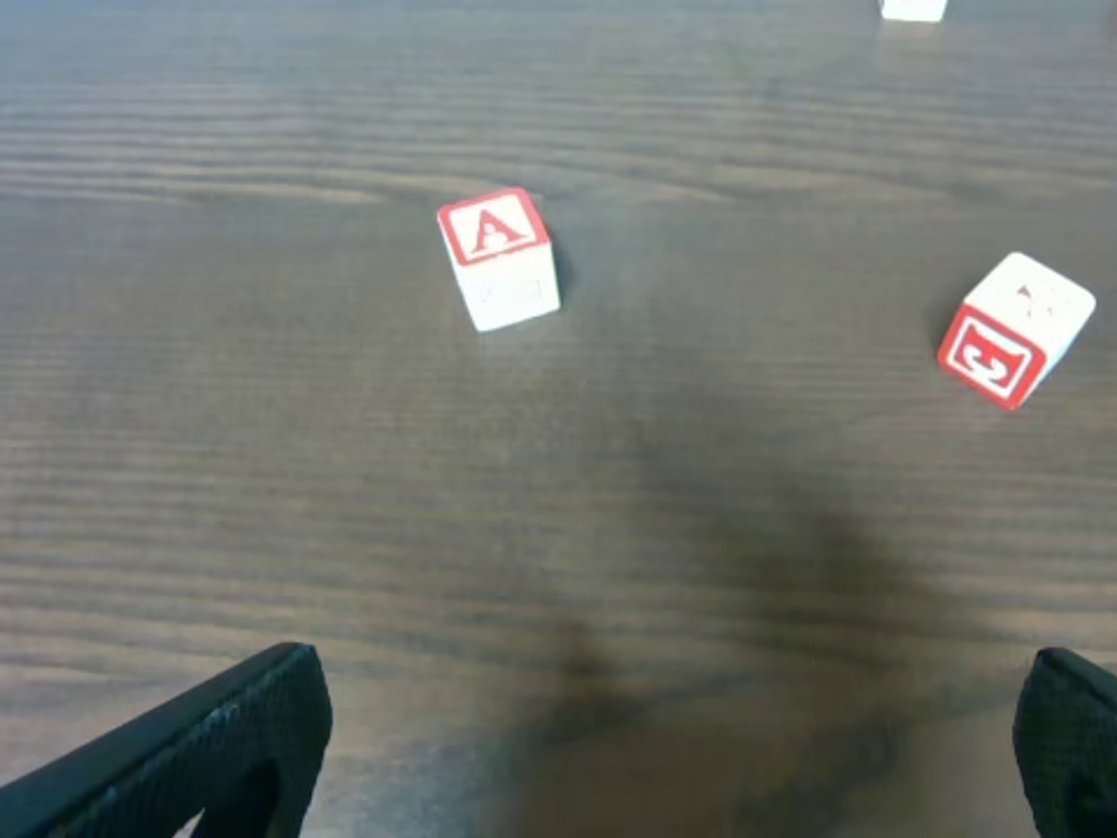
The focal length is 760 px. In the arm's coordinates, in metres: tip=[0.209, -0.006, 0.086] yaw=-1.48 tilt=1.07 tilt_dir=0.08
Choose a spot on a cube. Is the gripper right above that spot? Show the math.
Cube: pixel (1025, 313)
Where the gripper would land: (655, 805)
Offset right in the picture ≈ 0.107 m
Offset up in the picture ≈ 0.126 m
Picture right, in the arm's axes = (cos(yaw), sin(yaw)) = (cos(-1.48), sin(-1.48)) = (0.091, -0.996)
Picture up, in the arm's axes = (-sin(yaw), cos(yaw)) = (0.996, 0.091)
Move = offset right · picture right + offset up · picture up = 0.107 · (0.091, -0.996) + 0.126 · (0.996, 0.091) = (0.135, -0.095) m
Target = tip + move = (0.209, -0.006) + (0.135, -0.095) = (0.344, -0.101) m
Length of the move = √(0.135² + (-0.095)²) = 0.165 m
Lined up (within 0.02 m)? 0.165 ≥ 0.02, so no
